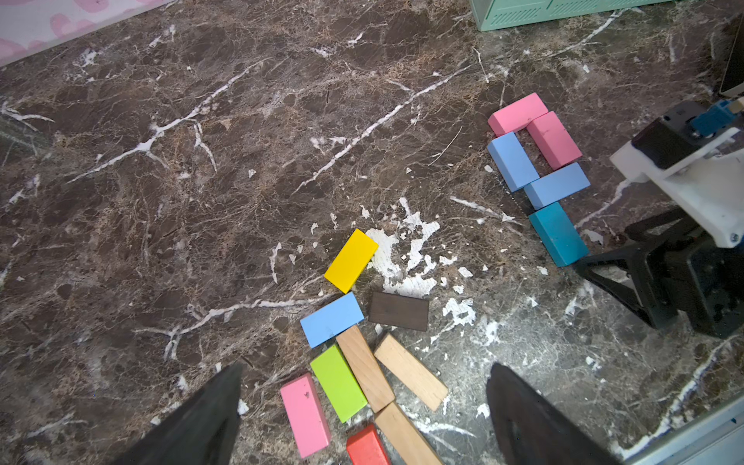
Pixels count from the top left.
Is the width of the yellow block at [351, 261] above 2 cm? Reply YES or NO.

YES

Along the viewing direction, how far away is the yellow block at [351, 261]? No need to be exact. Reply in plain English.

I'd say 28 cm.

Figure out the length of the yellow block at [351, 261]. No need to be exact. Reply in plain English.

I'd guess 6 cm.

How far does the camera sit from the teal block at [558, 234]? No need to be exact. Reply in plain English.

It's roughly 28 cm from the lens.

